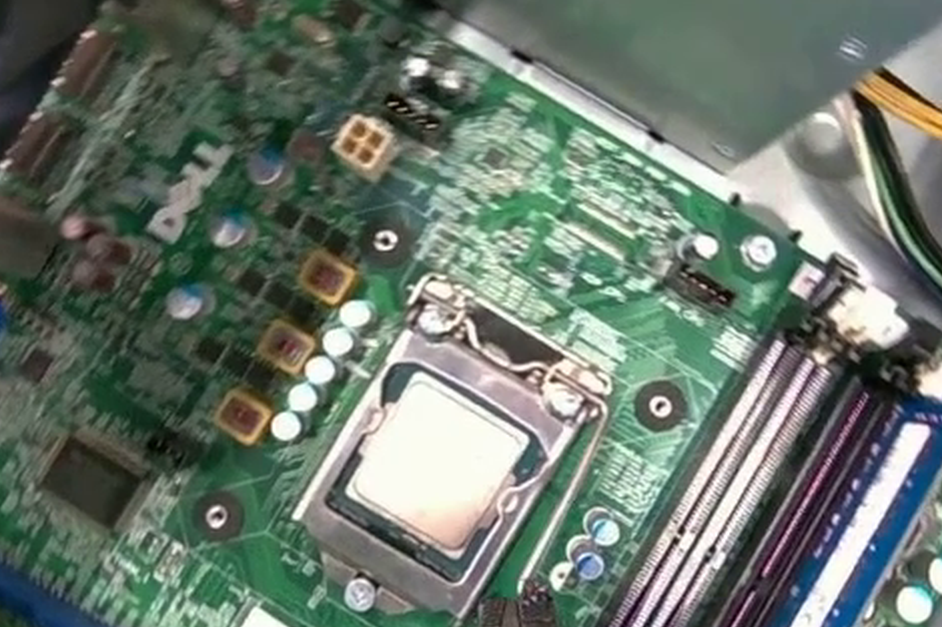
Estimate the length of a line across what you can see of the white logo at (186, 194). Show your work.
Actual size ≈ 2.6 cm
Endpoints: (159, 239), (215, 147)
Apparent size = √((215 - 159)² + (239 - 147)²) = 108 px
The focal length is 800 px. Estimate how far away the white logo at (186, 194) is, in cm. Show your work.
Distance from the camera = focal length · actual size / apparent size = 800 · 2.6 / 108 = 19.3 cm
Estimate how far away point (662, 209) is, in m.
0.190
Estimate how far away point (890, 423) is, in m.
0.175
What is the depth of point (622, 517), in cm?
18.6
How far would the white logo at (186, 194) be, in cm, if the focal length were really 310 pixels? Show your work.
Distance from the camera = focal length · actual size / apparent size = 310 · 2.6 / 108 = 7.5 cm
